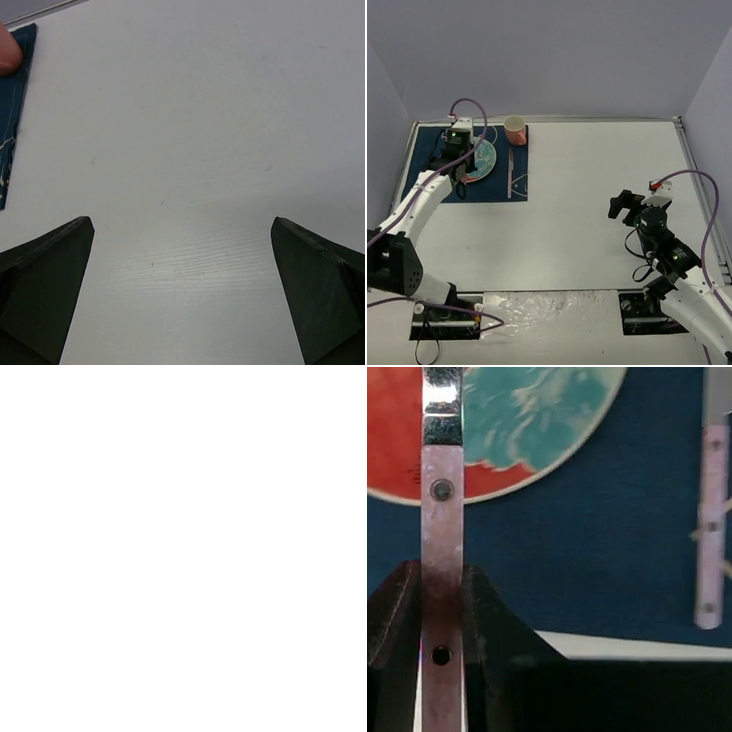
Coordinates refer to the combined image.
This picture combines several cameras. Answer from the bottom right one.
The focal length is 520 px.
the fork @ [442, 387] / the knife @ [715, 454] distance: 215 mm
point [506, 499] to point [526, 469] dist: 29 mm
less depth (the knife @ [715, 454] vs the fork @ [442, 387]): the fork
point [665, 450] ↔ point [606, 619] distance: 104 mm
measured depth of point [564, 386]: 294 mm
